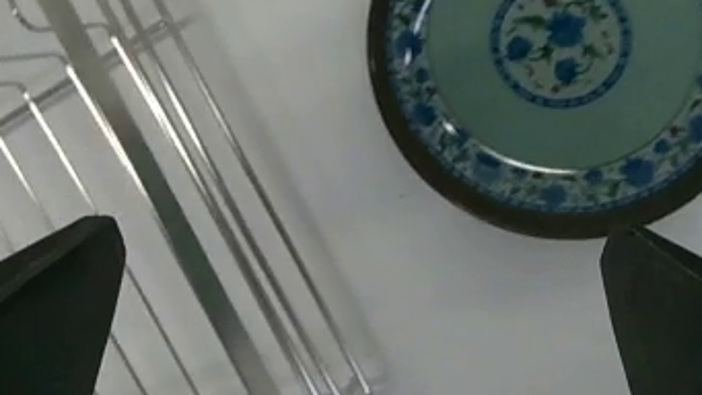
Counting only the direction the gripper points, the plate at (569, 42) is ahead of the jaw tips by 15.2 centimeters.
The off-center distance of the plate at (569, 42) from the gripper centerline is 8.2 centimeters right.
